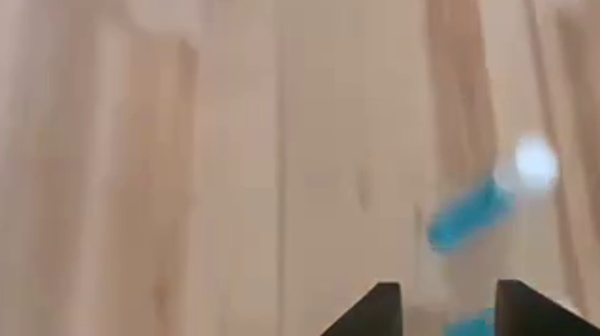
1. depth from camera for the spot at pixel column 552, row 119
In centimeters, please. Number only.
37.2
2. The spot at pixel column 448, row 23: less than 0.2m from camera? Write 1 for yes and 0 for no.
0
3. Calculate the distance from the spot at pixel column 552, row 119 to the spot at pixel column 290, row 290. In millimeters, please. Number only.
202
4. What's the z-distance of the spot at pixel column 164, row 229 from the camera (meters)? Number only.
0.299
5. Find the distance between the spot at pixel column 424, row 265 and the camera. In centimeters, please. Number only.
31.7
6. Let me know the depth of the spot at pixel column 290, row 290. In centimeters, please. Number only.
29.9
